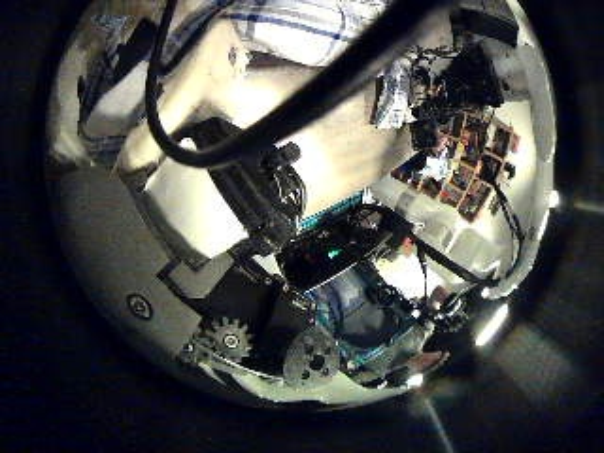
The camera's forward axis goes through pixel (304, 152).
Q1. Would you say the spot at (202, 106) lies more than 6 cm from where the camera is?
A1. Yes.

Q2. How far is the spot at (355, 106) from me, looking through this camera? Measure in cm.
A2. 20.6 cm.

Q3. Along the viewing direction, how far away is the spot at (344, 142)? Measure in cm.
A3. 22.2 cm.

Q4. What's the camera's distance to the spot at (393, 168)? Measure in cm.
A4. 34.8 cm.

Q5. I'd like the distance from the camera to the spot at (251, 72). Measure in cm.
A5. 12.7 cm.

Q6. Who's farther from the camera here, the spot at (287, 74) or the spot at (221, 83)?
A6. The spot at (287, 74).

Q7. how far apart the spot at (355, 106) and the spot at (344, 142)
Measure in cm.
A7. 5.9 cm.

